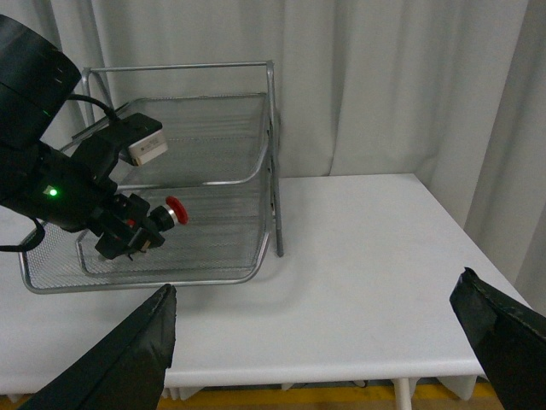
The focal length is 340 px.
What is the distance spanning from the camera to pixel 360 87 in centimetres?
64.9

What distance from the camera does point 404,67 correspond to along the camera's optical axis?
25.03 inches

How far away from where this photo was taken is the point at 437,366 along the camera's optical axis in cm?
36.0

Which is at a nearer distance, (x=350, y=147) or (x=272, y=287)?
(x=272, y=287)

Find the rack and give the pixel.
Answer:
(206, 128)

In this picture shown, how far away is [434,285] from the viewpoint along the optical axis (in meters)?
0.471

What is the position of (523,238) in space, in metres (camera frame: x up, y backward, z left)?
(-0.063, -0.718, -0.534)

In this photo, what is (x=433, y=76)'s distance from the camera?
65.4cm

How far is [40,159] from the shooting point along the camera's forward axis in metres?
0.248

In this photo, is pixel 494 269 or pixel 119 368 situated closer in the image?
pixel 119 368

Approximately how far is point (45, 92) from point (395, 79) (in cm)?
59.5

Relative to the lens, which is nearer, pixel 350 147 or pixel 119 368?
pixel 119 368

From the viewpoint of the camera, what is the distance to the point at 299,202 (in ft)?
2.212

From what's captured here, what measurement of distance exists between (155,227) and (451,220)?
1.708 feet

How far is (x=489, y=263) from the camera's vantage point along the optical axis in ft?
1.676

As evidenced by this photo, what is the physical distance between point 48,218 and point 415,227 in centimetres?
54.2

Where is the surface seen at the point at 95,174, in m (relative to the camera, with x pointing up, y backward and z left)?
(0.028, -0.277, 0.146)

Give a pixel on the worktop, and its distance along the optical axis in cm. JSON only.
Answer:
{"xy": [367, 257], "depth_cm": 52.9}
